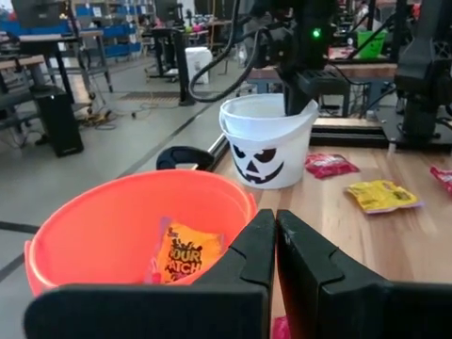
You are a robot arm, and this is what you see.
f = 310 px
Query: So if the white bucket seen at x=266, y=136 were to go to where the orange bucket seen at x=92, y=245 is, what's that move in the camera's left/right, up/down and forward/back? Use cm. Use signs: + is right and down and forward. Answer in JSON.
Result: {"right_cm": -15.0, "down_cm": 10.8, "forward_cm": -17.2}
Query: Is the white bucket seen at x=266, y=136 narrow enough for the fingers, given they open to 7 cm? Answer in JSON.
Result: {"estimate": false}
